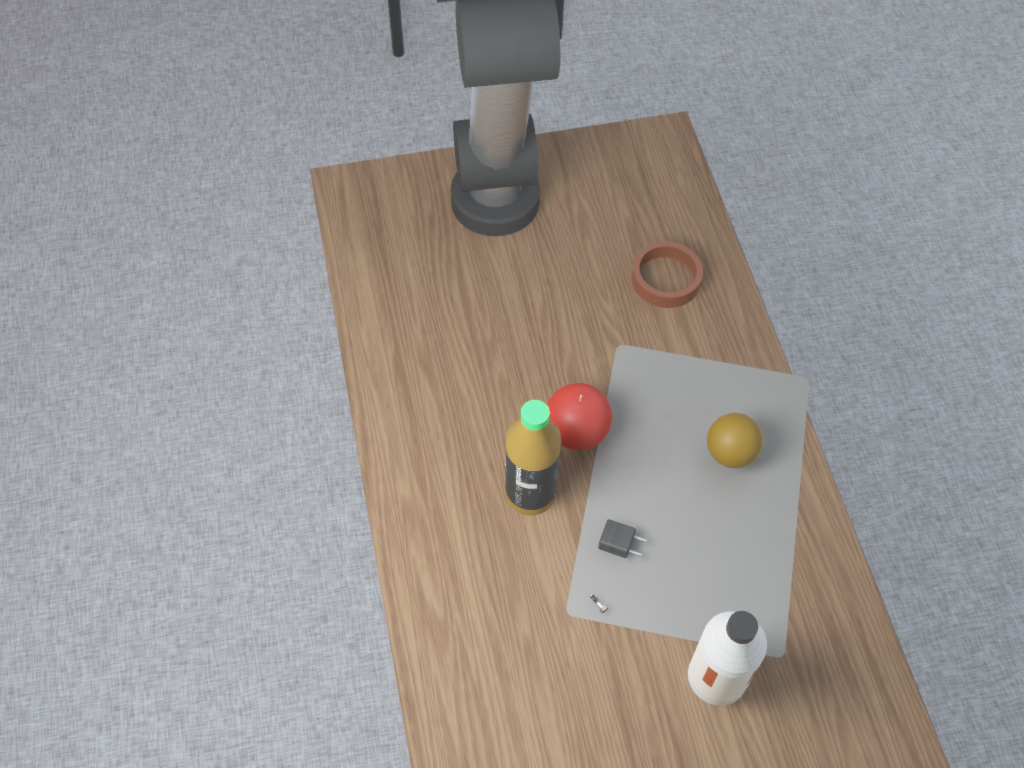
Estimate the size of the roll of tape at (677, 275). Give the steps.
True size ≈ 9.3 cm
Opposite edges: (632, 275), (702, 275)
Apparent size = 702 − 632 = 70 px
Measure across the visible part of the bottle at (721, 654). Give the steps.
True size ≈ 6.1 cm
Opposite edges: (699, 643), (755, 671)
Apparent size = √((755 − 699)² + (671 − 643)²) = 63 px
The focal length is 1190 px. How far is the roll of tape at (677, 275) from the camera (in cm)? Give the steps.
Distance = focal length × true size / apparent size = 1190 × 9.3 / 70 = 158.1 cm
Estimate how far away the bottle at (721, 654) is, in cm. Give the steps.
Distance = focal length × true size / apparent size = 1190 × 6.1 / 63 = 115.2 cm
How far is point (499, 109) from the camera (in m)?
1.371
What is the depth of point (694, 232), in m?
1.639
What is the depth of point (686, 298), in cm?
156.4
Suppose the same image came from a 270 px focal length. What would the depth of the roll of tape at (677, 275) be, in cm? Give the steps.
Distance = focal length × true size / apparent size = 270 × 9.3 / 70 = 35.9 cm
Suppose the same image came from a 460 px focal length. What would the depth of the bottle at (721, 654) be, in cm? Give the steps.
Distance = focal length × true size / apparent size = 460 × 6.1 / 63 = 44.5 cm
